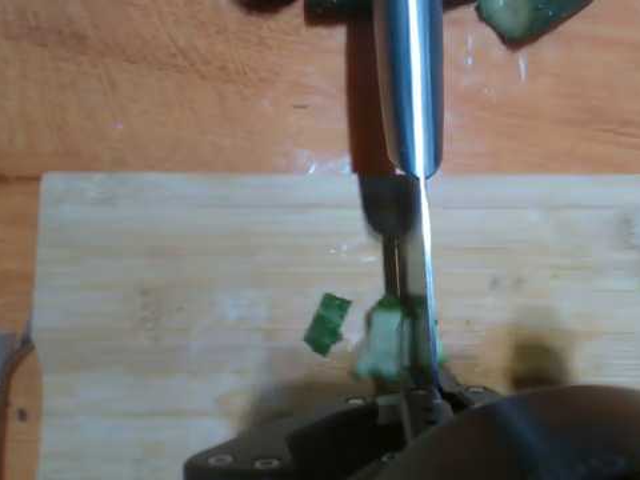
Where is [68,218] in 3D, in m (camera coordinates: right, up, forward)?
(-0.118, 0.010, 0.285)

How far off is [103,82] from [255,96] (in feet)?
0.254

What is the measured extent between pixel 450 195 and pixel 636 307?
0.099 m

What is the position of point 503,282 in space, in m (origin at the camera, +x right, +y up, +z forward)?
(0.085, -0.019, 0.278)

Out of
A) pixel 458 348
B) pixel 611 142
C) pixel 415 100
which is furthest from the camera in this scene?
pixel 611 142

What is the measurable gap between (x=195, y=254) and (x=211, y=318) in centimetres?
3.1

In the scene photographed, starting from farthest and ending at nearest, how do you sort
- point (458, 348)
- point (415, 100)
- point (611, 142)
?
point (611, 142), point (458, 348), point (415, 100)

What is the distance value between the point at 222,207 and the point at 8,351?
12.4cm

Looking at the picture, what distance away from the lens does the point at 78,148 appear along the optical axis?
0.304m

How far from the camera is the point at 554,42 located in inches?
11.98

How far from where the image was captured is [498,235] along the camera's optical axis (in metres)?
0.280

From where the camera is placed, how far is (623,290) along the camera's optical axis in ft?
0.908

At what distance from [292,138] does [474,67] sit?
0.321ft

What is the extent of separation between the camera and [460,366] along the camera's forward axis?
0.275m

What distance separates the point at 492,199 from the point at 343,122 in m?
0.083

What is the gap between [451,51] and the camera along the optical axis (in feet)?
1.001

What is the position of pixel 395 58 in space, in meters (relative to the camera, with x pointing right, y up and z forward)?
(0.024, 0.059, 0.196)

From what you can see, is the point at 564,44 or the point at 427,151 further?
the point at 564,44

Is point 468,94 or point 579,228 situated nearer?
point 579,228

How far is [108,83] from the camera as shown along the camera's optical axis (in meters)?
0.307

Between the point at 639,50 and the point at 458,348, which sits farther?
the point at 639,50

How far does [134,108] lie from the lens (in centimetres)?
30.5

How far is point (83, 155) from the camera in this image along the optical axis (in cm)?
30.4
